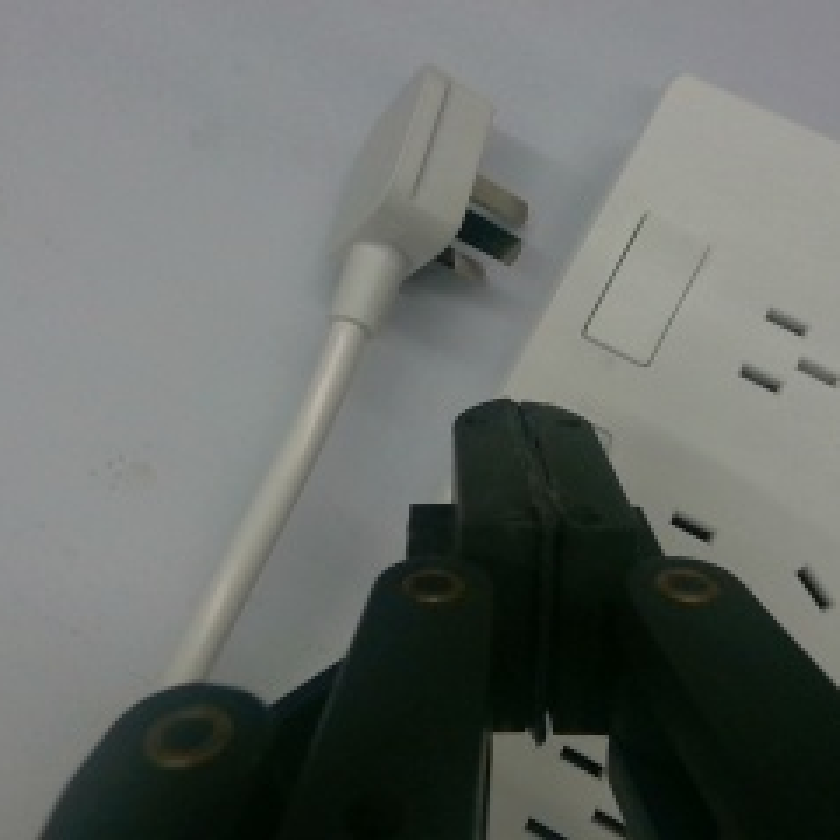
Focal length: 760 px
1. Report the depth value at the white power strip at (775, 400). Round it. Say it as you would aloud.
fourteen centimetres
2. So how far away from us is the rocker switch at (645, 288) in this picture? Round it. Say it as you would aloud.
fifteen centimetres
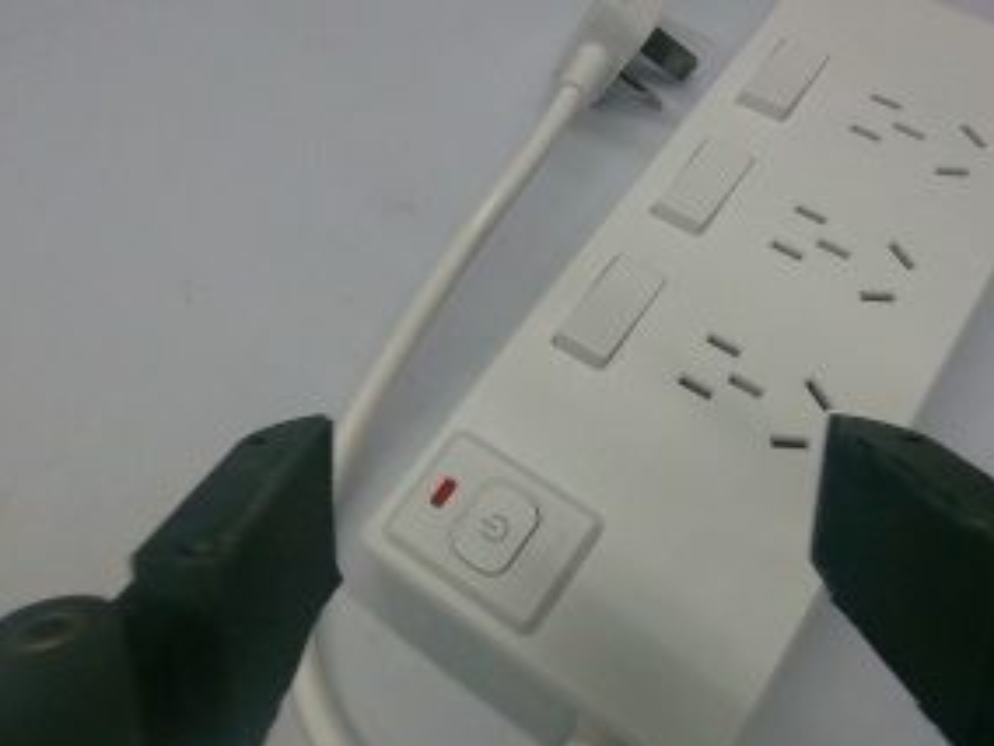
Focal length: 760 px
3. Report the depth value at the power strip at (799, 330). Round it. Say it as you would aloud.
seventeen centimetres
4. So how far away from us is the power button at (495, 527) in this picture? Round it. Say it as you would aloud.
sixteen centimetres
